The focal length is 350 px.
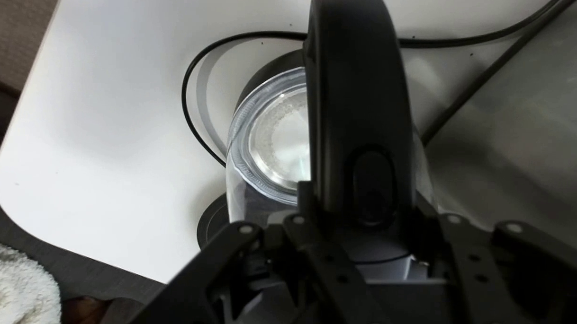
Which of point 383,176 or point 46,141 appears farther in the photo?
point 46,141

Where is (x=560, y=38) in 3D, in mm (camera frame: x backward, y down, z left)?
(-259, -93, -203)

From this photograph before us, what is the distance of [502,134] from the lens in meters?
0.27

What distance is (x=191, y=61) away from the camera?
0.983 ft

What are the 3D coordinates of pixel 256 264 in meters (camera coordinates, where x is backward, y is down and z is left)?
(-0.115, 0.034, 0.010)

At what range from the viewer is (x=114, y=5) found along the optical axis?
0.27 m

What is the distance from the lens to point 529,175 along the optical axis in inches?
9.37

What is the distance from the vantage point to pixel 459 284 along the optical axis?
3.37 inches

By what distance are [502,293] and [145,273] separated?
0.44m

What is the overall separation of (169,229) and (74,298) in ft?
2.44

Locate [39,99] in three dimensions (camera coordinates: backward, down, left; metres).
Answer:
(-0.305, -0.055, 0.217)

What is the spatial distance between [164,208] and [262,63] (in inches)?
7.70

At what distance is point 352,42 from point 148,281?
0.94 metres

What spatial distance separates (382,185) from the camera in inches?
5.44

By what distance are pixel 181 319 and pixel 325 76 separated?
0.340ft

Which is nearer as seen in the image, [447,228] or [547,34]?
[447,228]

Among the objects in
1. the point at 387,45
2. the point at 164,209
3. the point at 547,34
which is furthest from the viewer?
the point at 164,209

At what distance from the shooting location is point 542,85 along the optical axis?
254mm

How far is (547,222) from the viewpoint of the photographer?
0.720 ft

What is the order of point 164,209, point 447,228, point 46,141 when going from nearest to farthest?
point 447,228 → point 46,141 → point 164,209

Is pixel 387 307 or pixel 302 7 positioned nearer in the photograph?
pixel 387 307

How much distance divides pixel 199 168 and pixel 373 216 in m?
0.26

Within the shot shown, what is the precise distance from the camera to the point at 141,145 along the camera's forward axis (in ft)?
1.11
